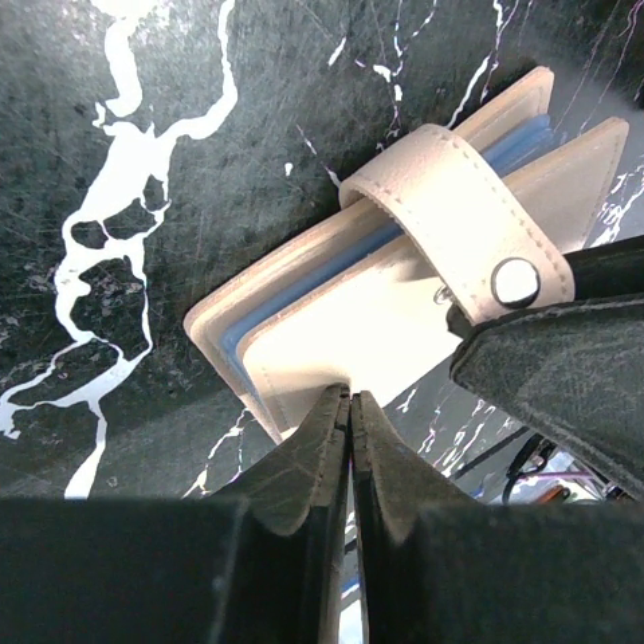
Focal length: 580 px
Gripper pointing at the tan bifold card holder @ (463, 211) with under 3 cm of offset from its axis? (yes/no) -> no
